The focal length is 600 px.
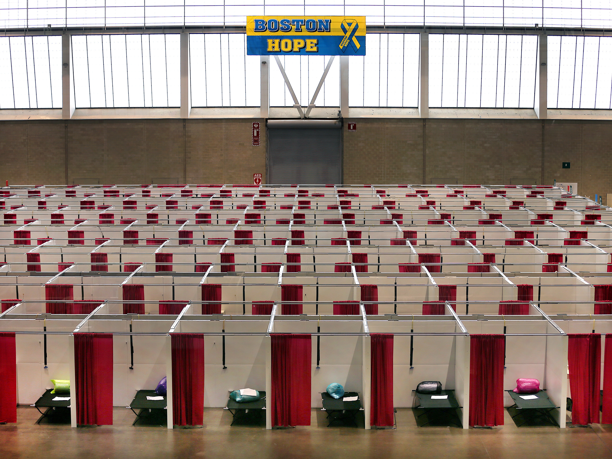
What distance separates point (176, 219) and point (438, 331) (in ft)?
49.6

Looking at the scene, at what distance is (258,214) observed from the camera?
1040 inches

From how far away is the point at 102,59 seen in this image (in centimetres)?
4088

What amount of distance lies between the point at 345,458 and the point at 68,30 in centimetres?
3755

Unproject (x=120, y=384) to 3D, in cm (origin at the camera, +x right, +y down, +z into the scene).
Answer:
(-443, 370, 1428)

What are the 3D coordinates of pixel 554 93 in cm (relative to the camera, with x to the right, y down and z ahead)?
(1709, -937, 4123)

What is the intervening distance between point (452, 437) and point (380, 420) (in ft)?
5.30

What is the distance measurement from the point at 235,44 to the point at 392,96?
1129cm

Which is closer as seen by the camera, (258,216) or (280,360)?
(280,360)

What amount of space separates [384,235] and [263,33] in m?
17.5

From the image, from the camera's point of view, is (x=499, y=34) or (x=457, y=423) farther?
(x=499, y=34)

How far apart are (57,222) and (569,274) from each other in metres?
20.5

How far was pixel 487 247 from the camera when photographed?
68.3ft

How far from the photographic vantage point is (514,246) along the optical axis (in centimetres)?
2081

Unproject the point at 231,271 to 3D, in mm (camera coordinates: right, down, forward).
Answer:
(-2443, 1370, 19610)

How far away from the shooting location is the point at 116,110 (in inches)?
1636

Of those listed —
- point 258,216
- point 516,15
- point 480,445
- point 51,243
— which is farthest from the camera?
point 516,15

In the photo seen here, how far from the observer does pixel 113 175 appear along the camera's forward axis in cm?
4114

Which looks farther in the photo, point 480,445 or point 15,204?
point 15,204

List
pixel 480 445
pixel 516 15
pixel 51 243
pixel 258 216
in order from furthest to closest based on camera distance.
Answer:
pixel 516 15 → pixel 258 216 → pixel 51 243 → pixel 480 445

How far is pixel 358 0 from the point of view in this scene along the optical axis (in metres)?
40.4

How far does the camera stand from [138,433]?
13.3 m

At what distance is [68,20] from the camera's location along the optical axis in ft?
133
